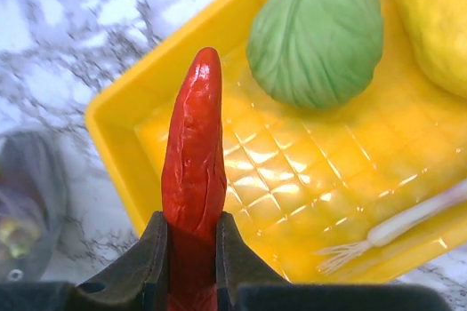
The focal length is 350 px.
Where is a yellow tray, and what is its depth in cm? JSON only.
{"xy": [315, 178], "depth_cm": 29.7}
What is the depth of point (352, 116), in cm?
29.2
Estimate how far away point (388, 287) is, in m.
0.033
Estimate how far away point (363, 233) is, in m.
0.278
